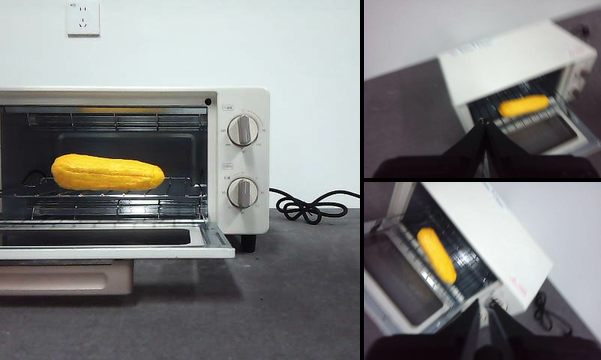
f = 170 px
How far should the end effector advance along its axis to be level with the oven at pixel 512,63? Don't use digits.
Twenty-nine centimetres.
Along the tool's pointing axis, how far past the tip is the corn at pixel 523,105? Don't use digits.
Thirty centimetres.
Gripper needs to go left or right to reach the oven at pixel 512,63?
Right.
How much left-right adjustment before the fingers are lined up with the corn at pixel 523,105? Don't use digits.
Ten centimetres right.
